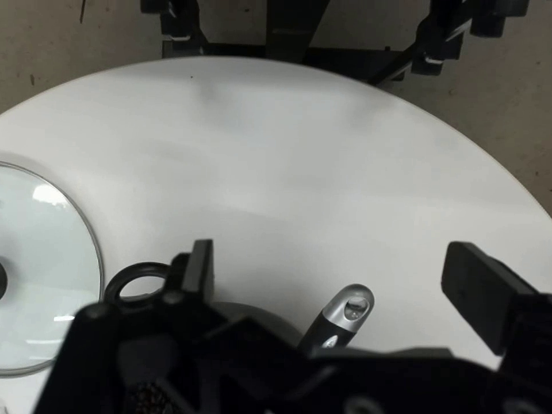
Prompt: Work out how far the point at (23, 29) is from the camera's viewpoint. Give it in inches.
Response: 44.4 inches

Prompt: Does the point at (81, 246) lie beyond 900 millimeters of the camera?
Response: no

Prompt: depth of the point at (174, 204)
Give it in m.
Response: 0.456 meters

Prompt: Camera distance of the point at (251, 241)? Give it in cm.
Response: 46.2 centimeters

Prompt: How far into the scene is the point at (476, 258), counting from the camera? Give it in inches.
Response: 5.8 inches

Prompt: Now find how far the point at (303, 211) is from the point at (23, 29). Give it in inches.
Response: 43.8 inches

